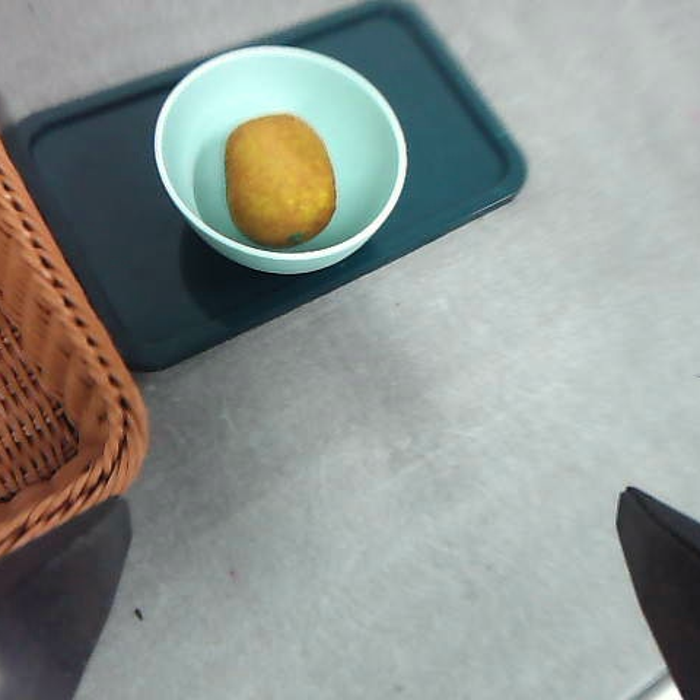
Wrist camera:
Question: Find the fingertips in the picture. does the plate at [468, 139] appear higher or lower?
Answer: higher

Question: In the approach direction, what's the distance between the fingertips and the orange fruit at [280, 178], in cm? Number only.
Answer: 23.4

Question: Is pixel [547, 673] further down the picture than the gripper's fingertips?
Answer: yes

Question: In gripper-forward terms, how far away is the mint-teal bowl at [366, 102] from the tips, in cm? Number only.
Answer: 27.1

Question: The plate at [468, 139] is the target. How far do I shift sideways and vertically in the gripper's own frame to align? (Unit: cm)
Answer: right by 5.6; up by 5.0

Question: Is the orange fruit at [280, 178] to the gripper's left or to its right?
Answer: left

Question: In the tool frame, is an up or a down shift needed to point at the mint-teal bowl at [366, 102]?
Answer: up

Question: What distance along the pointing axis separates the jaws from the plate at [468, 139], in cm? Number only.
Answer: 32.5

